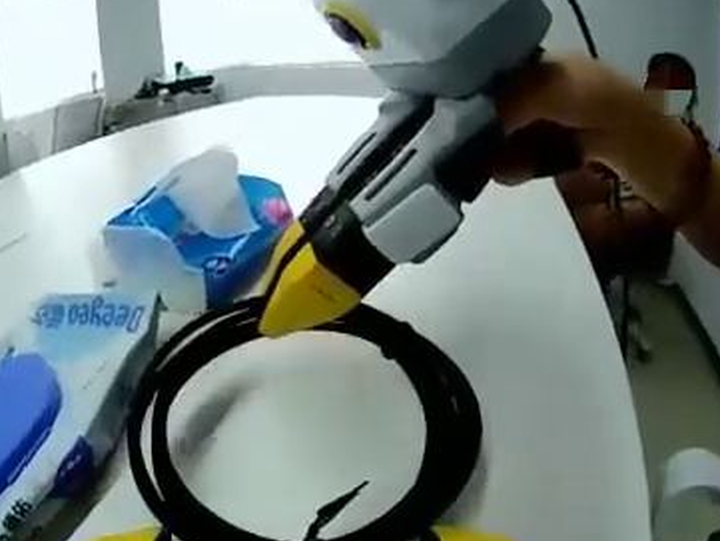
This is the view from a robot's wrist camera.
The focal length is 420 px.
(1) Given 0.1m, is the spot at (x=278, y=204) nearer the camera than that?
Solution: No
(2) What is the direct line distance between the spot at (x=278, y=204) and the spot at (x=659, y=332)? Use m. Just the number.
Solution: 1.718
(3) i need the depth for the spot at (x=202, y=126)
Use m. Just the number.
Solution: 0.940
